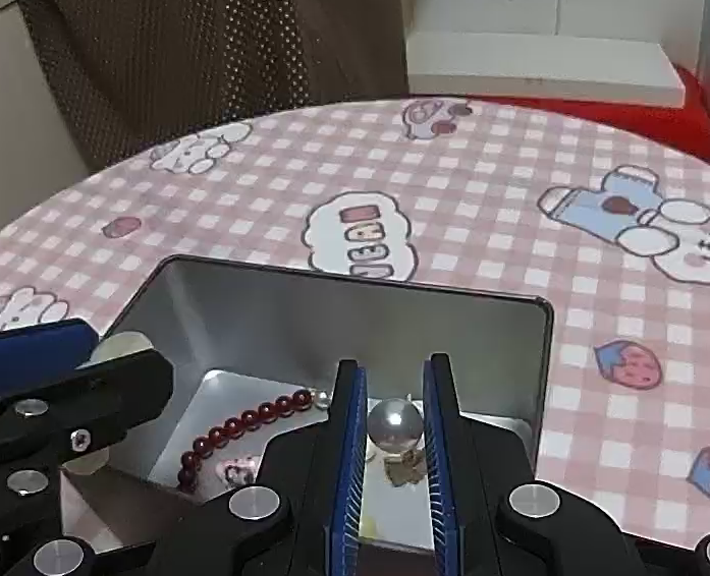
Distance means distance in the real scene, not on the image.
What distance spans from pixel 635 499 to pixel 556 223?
0.571 ft

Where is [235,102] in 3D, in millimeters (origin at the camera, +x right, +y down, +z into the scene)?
(-170, -258, 846)

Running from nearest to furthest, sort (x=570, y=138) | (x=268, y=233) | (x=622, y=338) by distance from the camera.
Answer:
(x=622, y=338) → (x=268, y=233) → (x=570, y=138)

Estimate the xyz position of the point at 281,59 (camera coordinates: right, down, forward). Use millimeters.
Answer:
(-105, -315, 831)

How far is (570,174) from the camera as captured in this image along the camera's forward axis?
37.3 cm

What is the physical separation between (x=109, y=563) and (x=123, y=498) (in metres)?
0.109

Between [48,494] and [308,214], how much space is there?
0.962 ft

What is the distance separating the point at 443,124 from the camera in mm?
434

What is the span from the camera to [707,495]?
0.202 metres

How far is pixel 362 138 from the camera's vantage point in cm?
43.1

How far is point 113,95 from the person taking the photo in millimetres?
988

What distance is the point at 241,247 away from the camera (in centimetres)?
35.2

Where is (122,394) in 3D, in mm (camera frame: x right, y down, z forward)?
(-55, 26, 141)

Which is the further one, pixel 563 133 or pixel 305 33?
pixel 305 33

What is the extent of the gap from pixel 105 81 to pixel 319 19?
385 mm

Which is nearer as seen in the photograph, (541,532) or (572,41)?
(541,532)

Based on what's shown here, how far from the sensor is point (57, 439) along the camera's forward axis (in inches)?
4.31

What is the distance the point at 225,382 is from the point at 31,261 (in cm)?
18.4

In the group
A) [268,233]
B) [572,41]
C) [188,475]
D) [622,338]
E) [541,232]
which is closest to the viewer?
[188,475]

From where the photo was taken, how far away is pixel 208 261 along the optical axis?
0.760ft

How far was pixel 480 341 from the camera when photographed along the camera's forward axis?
0.217 metres

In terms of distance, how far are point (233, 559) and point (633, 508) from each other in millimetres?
182

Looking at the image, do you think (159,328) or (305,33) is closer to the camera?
(159,328)
